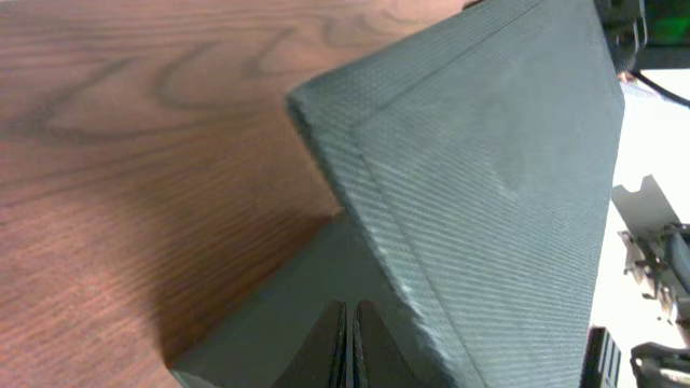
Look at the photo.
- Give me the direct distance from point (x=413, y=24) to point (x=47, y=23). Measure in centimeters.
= 52.2
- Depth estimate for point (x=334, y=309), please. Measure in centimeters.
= 8.5
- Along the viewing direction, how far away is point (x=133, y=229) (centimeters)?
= 26.4
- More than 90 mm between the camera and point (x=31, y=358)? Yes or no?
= Yes
